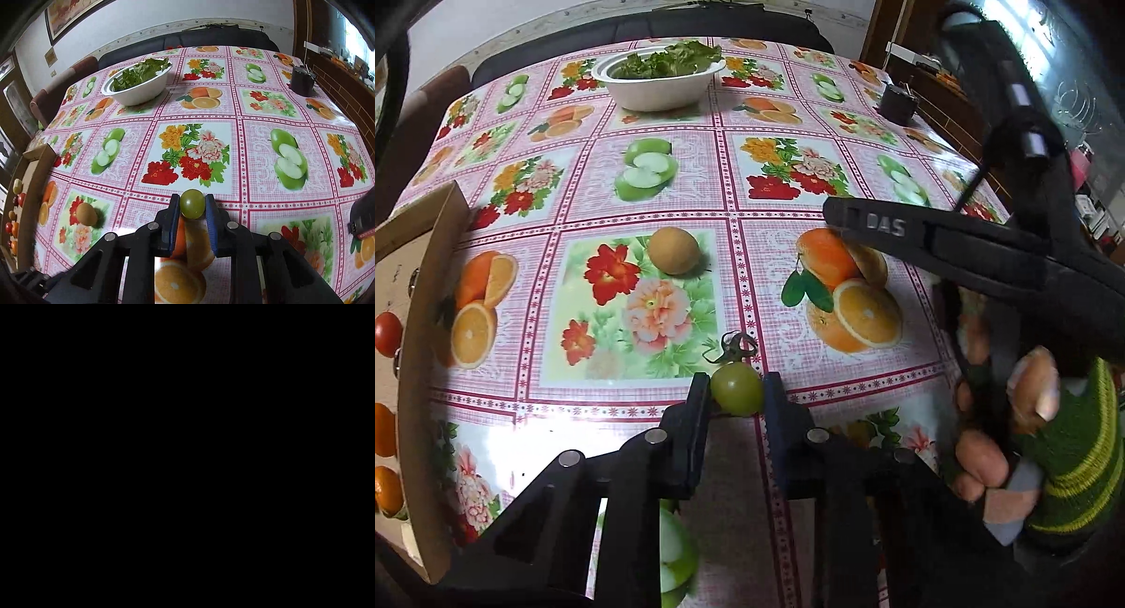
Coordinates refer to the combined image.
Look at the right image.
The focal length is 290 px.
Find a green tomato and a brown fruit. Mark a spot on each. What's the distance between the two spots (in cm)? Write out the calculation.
Green tomato: pixel (737, 397), depth: about 11.2 cm
Brown fruit: pixel (673, 250), depth: about 14.2 cm
Gap across the image: about 7.3 cm
Depth gap = 14.2 - 11.2 = 3.0 cm
Distance = sqrt(gap across the image^2 + depth gap^2) = sqrt(7.3^2 + 3.0^2) = 7.9 cm
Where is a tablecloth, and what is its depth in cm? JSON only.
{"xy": [797, 153], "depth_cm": 23.1}
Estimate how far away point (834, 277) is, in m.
0.168
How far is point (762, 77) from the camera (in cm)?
31.9
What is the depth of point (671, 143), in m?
0.221
